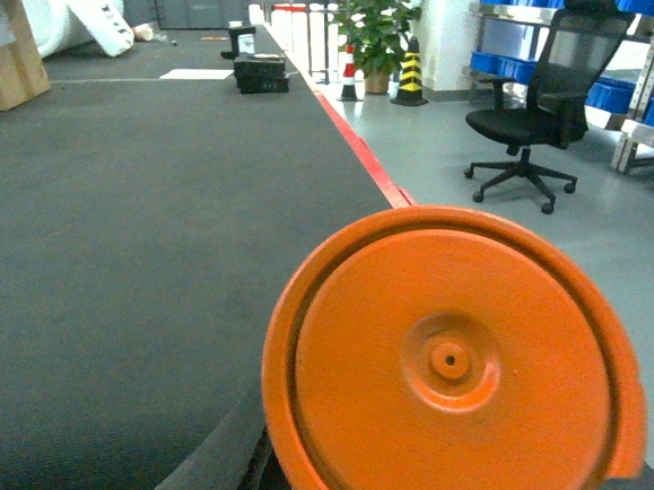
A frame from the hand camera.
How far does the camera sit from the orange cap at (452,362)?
6.6cm
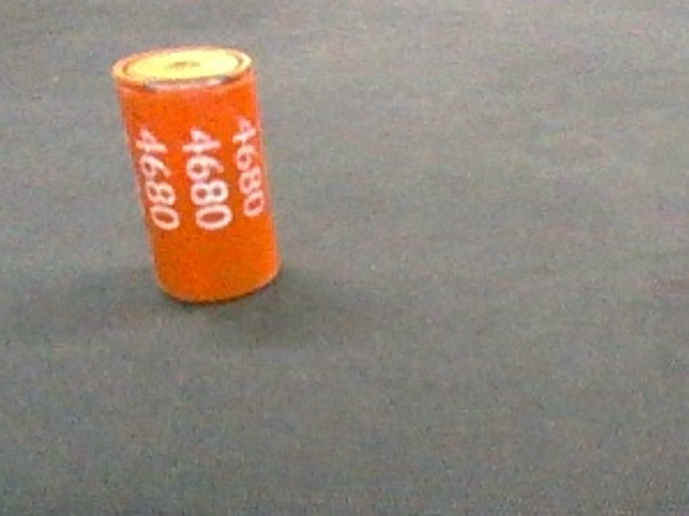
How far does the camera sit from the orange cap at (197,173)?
33.7cm
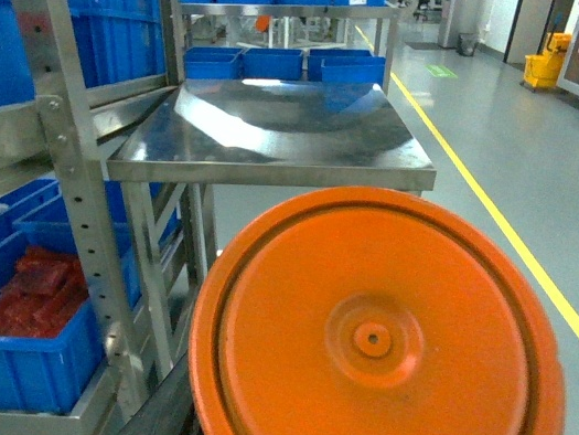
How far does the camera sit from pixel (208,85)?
120.7cm
